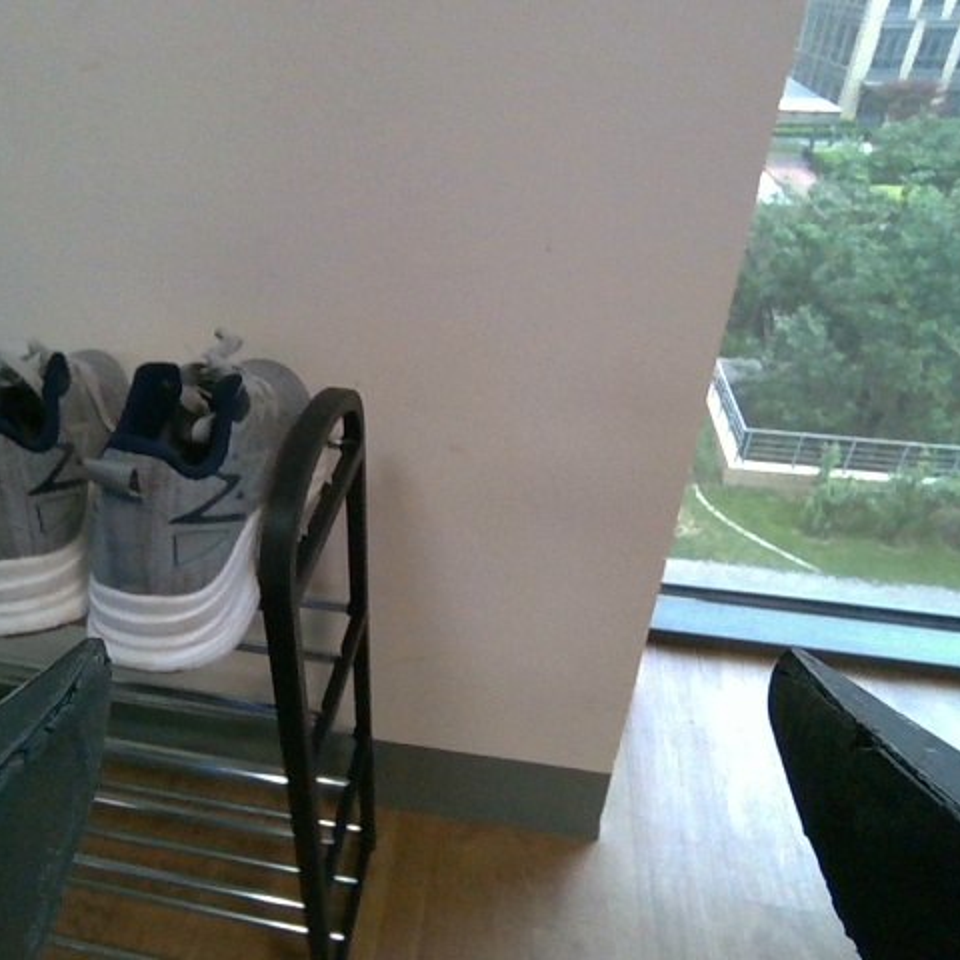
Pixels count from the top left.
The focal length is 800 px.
The horizontal offset in the image from the tool tip to the grey sneaker @ (41, 411) is 20.2 cm to the left.
The forward distance from the fingertips along the gripper's pointing direction to the grey sneaker @ (41, 411) is 34.2 cm.
